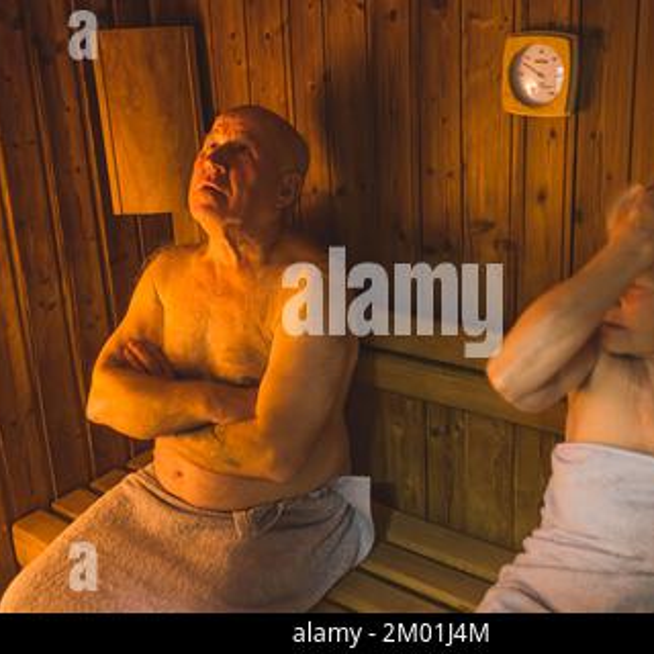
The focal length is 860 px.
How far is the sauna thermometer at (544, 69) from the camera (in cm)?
186.3
